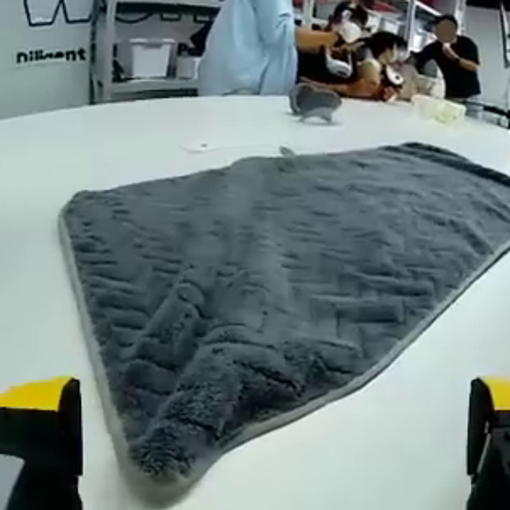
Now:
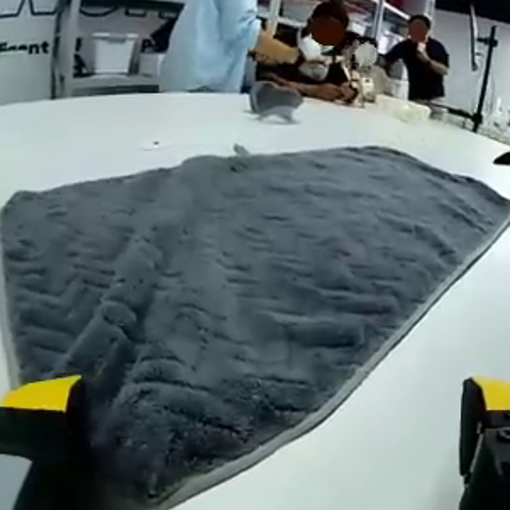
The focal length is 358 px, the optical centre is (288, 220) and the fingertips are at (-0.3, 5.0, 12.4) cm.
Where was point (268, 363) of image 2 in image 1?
[321, 333]
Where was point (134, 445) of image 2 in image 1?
[210, 393]
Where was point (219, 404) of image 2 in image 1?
[281, 360]
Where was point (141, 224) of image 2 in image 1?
[201, 219]
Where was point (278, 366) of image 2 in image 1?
[330, 336]
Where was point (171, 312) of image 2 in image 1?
[236, 291]
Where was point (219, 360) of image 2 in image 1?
[280, 328]
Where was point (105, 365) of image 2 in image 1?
[181, 335]
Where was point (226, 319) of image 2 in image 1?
[283, 298]
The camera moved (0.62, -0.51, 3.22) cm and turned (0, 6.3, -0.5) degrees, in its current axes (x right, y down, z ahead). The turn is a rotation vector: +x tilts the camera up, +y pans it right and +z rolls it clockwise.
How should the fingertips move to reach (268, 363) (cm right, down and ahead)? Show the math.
Match in image 1: (321, 333)
Lens distortion: too large to triangulate
Estimated depth ≈ 16.9 cm
Right of the camera ≈ -1.0 cm
Down from the camera ≈ 7.2 cm
From the fingertips = (right, down, depth) − fingertips = (-1.0, 7.2, 16.9) − (-0.3, 5.0, 12.4) = (-0.7, 2.2, 4.5) cm
Between the fingers? no
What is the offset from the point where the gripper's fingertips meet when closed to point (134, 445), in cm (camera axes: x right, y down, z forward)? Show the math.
Match in image 1: (210, 393)
Lens distortion: too large to triangulate
Estimated depth ≈ 10.0 cm
Right of the camera ≈ -5.5 cm
Down from the camera ≈ 8.0 cm
From the fingertips = (right, down, depth) − fingertips = (-5.5, 8.0, 10.0) − (-0.3, 5.0, 12.4) = (-5.2, 3.0, -2.4) cm
Between the fingers? no
